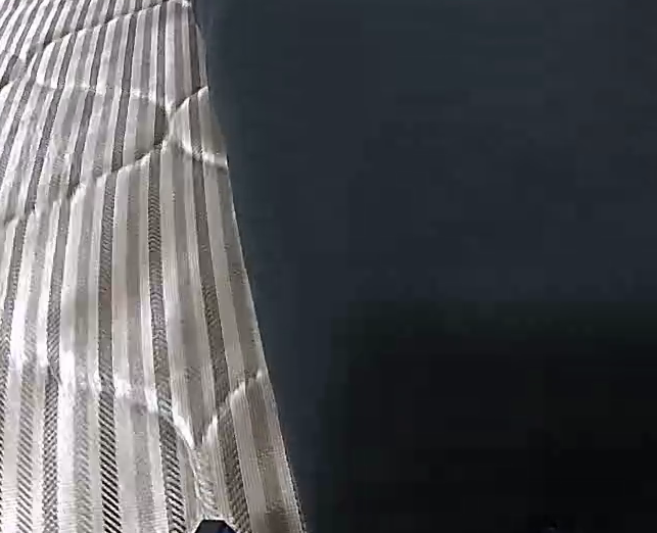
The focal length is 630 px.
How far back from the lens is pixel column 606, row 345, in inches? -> About 4.5 inches from the camera.
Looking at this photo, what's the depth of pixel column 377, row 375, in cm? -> I'd say 11.3 centimetres.
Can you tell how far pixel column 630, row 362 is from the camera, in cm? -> It's 11.2 centimetres away.
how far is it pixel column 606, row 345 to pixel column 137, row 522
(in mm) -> About 111 millimetres, straight-line.
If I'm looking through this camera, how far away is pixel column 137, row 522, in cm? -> Close to 13.4 centimetres.
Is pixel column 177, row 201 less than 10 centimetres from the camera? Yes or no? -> No
